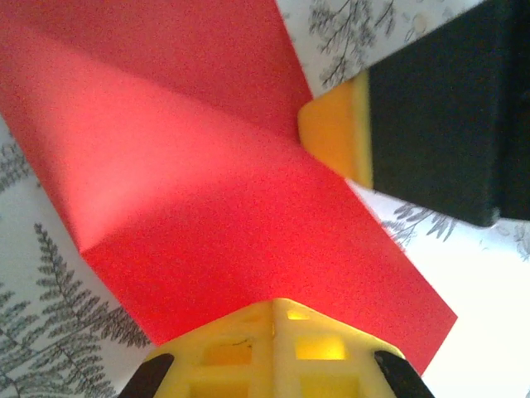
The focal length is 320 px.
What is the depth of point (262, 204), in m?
0.121
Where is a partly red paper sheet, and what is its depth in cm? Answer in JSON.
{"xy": [150, 111], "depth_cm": 10.2}
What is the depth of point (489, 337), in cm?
19.1
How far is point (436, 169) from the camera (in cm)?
8.8
